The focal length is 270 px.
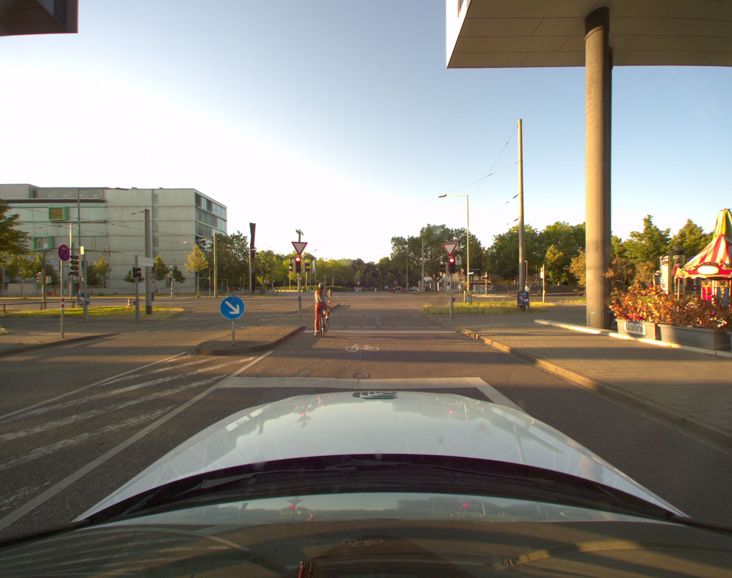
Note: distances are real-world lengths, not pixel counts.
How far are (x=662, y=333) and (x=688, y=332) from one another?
0.56 m

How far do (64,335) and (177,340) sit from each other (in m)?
5.41

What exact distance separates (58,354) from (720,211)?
69.3 ft

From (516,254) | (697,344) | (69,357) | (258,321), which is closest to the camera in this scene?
(697,344)

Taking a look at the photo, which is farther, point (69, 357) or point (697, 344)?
point (69, 357)

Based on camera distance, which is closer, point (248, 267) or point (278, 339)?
point (278, 339)

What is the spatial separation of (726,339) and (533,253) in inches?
2380

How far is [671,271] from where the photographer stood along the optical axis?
26.0 ft

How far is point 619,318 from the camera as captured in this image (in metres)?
7.65

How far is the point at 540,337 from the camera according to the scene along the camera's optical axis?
7.74 meters

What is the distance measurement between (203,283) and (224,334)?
74653 mm

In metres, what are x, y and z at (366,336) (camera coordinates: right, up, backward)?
(-0.14, -1.59, -9.04)

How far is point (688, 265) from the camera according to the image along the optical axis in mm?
7595

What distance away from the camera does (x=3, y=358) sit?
22.8 feet

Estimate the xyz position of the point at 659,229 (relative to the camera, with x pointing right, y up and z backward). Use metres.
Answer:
(23.19, 4.59, -22.00)

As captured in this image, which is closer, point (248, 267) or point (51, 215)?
point (248, 267)

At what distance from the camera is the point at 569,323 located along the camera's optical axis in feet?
36.5

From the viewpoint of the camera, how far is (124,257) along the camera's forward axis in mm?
68634

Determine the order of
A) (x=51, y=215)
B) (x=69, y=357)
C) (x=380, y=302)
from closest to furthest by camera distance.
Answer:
(x=69, y=357) < (x=380, y=302) < (x=51, y=215)

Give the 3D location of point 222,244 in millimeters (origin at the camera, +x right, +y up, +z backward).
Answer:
(-33721, 9613, -62382)

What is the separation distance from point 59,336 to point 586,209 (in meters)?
19.1

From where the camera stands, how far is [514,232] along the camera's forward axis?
223ft

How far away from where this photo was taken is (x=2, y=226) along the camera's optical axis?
75.6 feet
